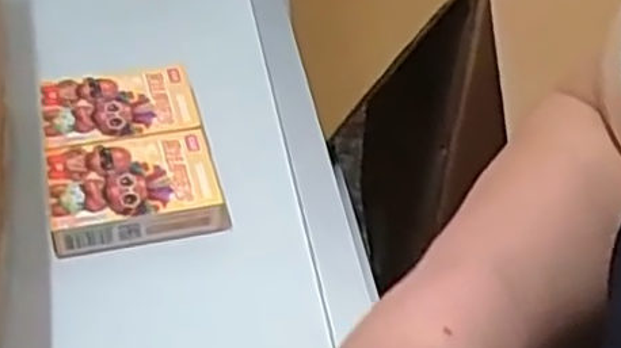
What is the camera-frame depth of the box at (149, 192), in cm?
49.4
